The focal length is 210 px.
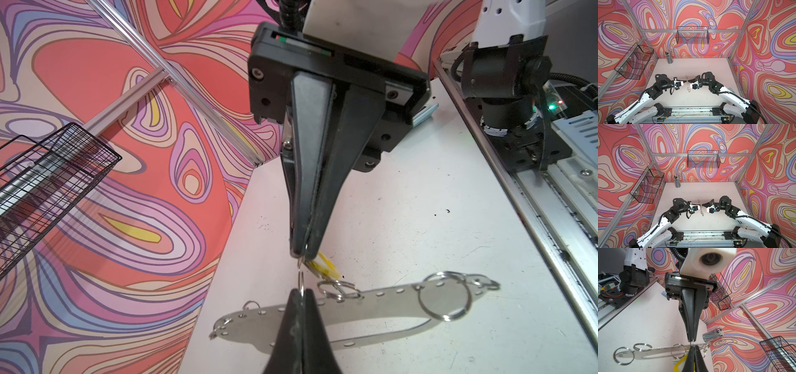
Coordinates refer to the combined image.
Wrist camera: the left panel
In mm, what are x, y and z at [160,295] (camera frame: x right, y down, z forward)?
(-377, 280, 557)

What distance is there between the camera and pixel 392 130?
134 mm

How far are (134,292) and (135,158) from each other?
1.111 ft

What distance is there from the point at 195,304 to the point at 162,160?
42.6cm

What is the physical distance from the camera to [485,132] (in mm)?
371

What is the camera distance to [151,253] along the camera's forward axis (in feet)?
1.87

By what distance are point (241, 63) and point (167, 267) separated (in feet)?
2.04

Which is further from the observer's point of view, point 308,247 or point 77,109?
point 77,109

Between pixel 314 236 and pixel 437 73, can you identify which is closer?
pixel 314 236

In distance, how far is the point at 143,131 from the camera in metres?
0.64

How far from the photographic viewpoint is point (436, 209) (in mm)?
362

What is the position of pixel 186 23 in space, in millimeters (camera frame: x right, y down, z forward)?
(-341, -445, 621)

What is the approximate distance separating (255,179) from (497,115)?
0.72 meters

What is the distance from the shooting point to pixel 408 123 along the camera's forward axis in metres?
0.13

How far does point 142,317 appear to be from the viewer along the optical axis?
0.52m

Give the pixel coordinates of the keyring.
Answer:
[339,295]

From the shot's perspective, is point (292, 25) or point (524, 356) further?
point (524, 356)

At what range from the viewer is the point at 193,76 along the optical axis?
74.1cm
